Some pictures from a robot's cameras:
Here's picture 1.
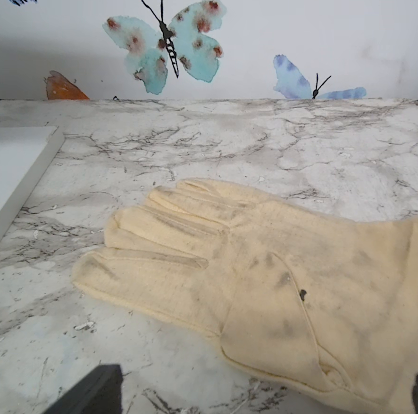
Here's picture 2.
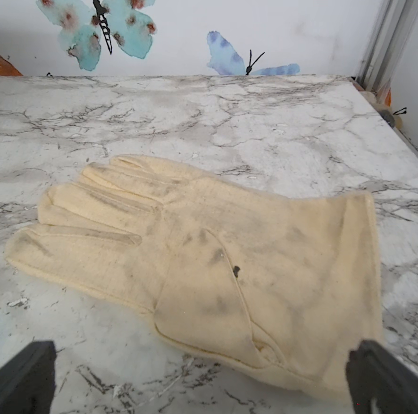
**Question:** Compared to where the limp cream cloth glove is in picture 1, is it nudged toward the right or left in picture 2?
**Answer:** left

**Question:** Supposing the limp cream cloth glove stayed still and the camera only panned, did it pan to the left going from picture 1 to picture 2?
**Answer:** no

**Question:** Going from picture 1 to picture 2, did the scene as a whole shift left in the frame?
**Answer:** yes

